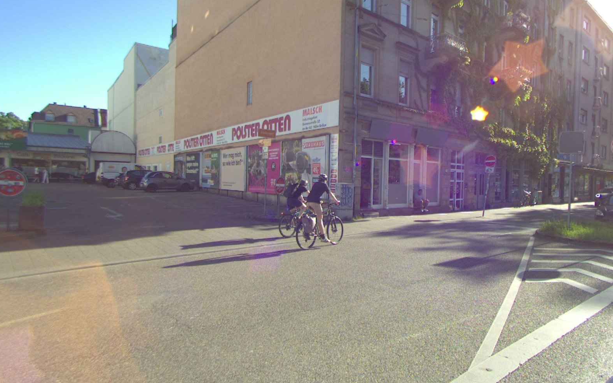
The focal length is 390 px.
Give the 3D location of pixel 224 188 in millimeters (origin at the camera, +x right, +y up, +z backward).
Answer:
(-5425, 190, -25599)

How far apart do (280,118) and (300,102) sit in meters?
1.89

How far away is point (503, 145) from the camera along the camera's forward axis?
2413cm

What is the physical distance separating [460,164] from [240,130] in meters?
13.3

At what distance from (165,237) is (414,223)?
886 centimetres

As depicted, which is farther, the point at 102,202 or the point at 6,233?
the point at 102,202

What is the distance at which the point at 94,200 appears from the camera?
20.2m

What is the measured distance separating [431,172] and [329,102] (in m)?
7.41

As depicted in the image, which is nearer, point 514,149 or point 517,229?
point 517,229

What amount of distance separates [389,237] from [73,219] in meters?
10.2

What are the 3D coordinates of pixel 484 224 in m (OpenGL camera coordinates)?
(6.79, -1.23, -14.62)

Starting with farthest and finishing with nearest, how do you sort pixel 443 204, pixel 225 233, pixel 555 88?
pixel 555 88
pixel 443 204
pixel 225 233

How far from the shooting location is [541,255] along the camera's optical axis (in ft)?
27.5

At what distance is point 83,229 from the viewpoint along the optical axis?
35.4ft

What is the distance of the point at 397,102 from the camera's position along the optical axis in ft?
57.4

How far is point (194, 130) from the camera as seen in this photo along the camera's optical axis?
30.8m

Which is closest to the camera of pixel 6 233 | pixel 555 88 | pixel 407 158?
pixel 6 233

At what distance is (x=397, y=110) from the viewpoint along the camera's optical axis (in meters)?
17.6

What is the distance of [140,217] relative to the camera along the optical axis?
14.0 m

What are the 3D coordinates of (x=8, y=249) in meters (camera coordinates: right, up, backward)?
(-6.16, -1.15, -8.15)

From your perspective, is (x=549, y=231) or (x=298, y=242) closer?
(x=298, y=242)

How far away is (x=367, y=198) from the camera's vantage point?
59.9ft

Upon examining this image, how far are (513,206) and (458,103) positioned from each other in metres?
7.78
